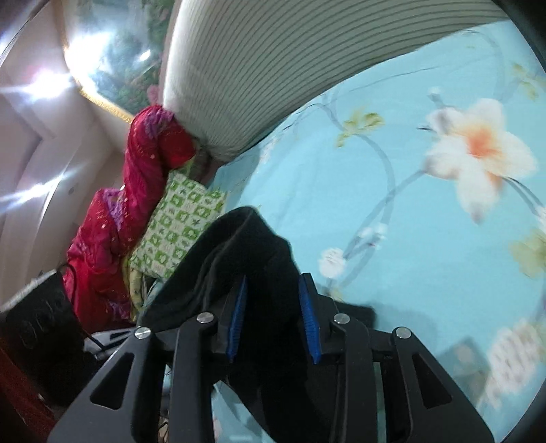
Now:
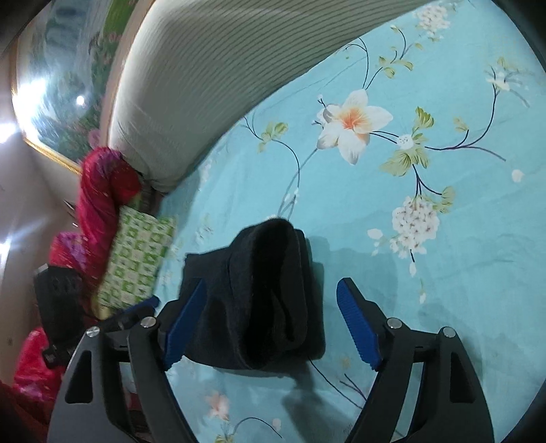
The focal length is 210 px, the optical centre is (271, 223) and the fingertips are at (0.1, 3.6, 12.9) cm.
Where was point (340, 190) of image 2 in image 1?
[447, 258]
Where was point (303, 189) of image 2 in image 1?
[393, 232]
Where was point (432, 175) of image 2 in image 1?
out of view
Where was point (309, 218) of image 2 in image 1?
[390, 284]
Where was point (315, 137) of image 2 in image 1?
[421, 150]
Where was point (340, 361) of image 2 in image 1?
out of view
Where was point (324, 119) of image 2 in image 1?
[439, 127]
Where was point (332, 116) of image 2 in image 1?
[452, 126]
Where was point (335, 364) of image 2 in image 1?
out of view
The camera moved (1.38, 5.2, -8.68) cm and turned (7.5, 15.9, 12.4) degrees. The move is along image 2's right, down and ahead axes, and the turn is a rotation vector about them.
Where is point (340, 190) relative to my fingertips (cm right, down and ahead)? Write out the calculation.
Match in image 1: (447, 258)
Lens distortion: large, but it mostly cancels out here
Corrected for the turn = (447, 258) rotated by (-7.5, -15.9, -12.4) degrees = (372, 251)
Parallax in y = 251 - 190 = 61 px
Pixels from centre = 251 - 223 = 28 px
Depth = (focal length · move down - pixels from centre · move ahead) / parallax = (210 · 5.2 - 28 · (-8.68)) / 61 = (1092 - (-243.04)) / 61 = 1335.04 / 61 = 21.9 cm
Right of the camera ≈ 7.6 cm
Down from the camera ≈ -3.7 cm
Offset = (right, down, depth) - fingertips = (7.6, -3.7, 21.9) - (0.1, 3.6, 12.9) = (7.5, -7.3, 9.0) cm
Between the fingers? no
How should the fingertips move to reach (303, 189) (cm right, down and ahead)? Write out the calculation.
Match in image 1: (393, 232)
Lens distortion: large, but it mostly cancels out here
Corrected for the turn = (393, 232) rotated by (-7.5, -15.9, -12.4) degrees = (327, 239)
Parallax in y = 239 - 189 = 50 px
Pixels from centre = 239 - 223 = 16 px
Depth = (focal length · move down - pixels from centre · move ahead) / parallax = (210 · 5.2 - 16 · (-8.68)) / 50 = (1092 - (-138.88)) / 50 = 1230.88 / 50 = 24.6 cm
Right of the camera ≈ 3.9 cm
Down from the camera ≈ -4.0 cm
Offset = (right, down, depth) - fingertips = (3.9, -4.0, 24.6) - (0.1, 3.6, 12.9) = (3.8, -7.6, 11.7) cm
Between the fingers? no
